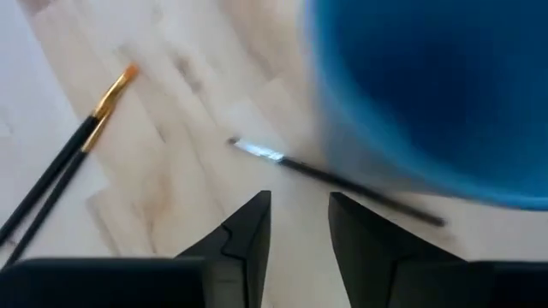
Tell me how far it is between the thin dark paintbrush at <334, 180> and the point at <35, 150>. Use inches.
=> 8.0 inches
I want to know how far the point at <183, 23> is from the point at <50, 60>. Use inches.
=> 4.0 inches
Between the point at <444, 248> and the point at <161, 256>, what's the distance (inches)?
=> 6.7 inches
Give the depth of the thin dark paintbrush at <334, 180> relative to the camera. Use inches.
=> 6.8 inches
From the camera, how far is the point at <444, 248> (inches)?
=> 6.4 inches
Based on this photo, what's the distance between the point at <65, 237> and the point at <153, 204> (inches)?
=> 2.4 inches
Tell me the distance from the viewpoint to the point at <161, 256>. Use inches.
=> 6.8 inches
